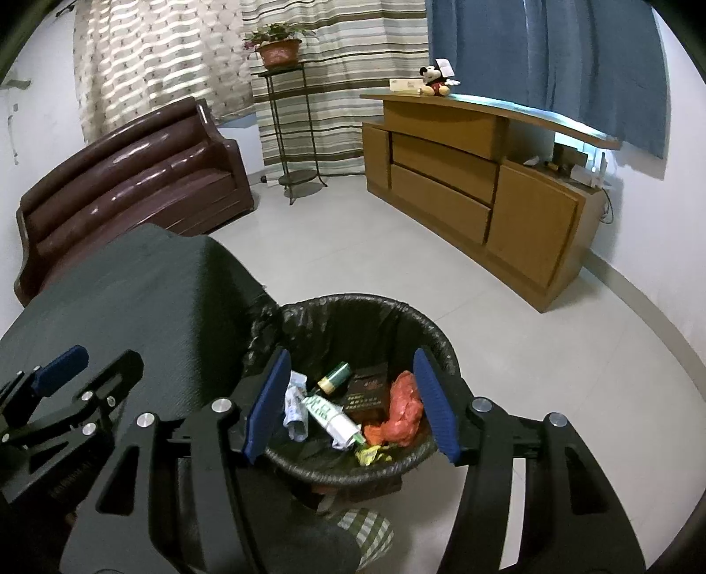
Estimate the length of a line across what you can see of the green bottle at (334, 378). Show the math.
True span ≈ 5.1 cm
Edges: (321, 390), (350, 366)
Apparent span = √((350 − 321)² + (390 − 366)²) = 38 px
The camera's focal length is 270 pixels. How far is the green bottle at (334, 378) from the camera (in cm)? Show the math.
Distance = focal length × true span ÷ apparent span = 270 × 5.1 ÷ 38 = 36.2 cm
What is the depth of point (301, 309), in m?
0.346
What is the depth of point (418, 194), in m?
1.273
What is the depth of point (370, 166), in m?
1.556
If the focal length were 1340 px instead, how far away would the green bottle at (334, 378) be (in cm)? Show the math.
Distance = focal length × true span ÷ apparent span = 1340 × 5.1 ÷ 38 = 179.8 cm
